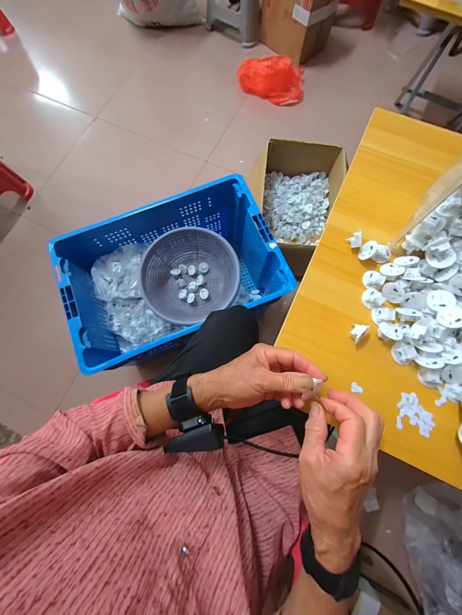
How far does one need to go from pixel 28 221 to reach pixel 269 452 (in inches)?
51.64

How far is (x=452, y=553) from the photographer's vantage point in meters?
0.70

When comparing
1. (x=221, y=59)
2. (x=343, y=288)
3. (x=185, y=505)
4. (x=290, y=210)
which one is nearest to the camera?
(x=185, y=505)

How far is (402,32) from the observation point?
130.8 cm

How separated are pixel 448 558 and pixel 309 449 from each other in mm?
848

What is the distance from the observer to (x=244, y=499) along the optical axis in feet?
1.18

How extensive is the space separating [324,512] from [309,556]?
6.3 centimetres

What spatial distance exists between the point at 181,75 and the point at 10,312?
1656mm

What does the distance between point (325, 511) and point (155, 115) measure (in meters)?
2.08

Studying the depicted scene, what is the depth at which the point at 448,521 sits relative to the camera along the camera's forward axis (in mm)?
728

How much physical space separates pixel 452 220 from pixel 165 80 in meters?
1.86

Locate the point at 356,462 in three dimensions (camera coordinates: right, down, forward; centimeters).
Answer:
(11.8, 14.6, 22.5)

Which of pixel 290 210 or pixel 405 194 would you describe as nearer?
pixel 405 194

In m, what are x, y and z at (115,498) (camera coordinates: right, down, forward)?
(-0.130, 0.215, 0.271)

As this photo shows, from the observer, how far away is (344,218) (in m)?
0.41

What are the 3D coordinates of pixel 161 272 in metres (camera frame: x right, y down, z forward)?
(-0.225, -0.114, 0.786)

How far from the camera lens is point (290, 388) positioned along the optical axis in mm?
278

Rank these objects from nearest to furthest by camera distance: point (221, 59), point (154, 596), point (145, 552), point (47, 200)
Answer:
point (154, 596) < point (145, 552) < point (47, 200) < point (221, 59)

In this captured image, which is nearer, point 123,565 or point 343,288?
point 123,565

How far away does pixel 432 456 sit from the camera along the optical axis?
322 millimetres

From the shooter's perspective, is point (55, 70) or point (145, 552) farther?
point (55, 70)

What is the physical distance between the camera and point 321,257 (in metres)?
0.40

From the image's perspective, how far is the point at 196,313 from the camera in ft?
2.61
